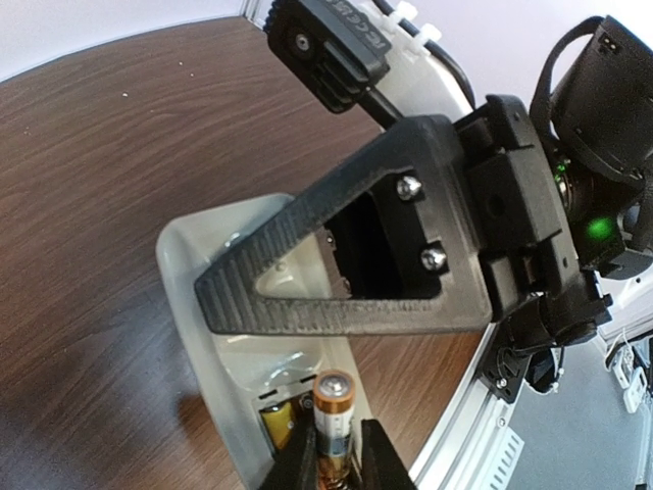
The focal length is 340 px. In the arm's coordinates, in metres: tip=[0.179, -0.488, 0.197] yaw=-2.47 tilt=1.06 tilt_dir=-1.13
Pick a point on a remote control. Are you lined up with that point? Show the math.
Remote control: pixel (195, 255)
Spot straight below the gripper: (339, 433)
Gap right in the image: about -0.049 m
Gap up in the image: about 0.041 m
Image right, in the arm's axes = (cos(yaw), sin(yaw)) = (cos(-2.47), sin(-2.47)) = (-0.783, -0.622)
Image up, in the arm's axes = (-sin(yaw), cos(yaw)) = (0.622, -0.783)
Move = gap right * image right + gap up * image up = -0.049 * (-0.783, -0.622) + 0.041 * (0.622, -0.783) = (0.064, -0.002) m
New position = tip + move = (0.179, -0.488) + (0.064, -0.002) = (0.243, -0.490) m
Distance to move = sqrt(0.064^2 + (-0.002)^2) = 0.064 m
Lined up (within 0.02 m)? 0.064 >= 0.02, so no
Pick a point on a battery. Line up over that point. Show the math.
Battery: pixel (332, 399)
Spot straight below the gripper: (339, 433)
Gap right in the image: about -0.011 m
Gap up in the image: about 0.007 m
Image right, in the arm's axes = (cos(yaw), sin(yaw)) = (cos(-2.47), sin(-2.47)) = (-0.783, -0.622)
Image up, in the arm's axes = (-sin(yaw), cos(yaw)) = (0.622, -0.783)
Move = gap right * image right + gap up * image up = -0.011 * (-0.783, -0.622) + 0.007 * (0.622, -0.783) = (0.013, 0.001) m
New position = tip + move = (0.179, -0.488) + (0.013, 0.001) = (0.192, -0.487) m
Distance to move = sqrt(0.013^2 + 0.001^2) = 0.013 m
Lined up already (within 0.02 m)? 0.013 < 0.02, so yes
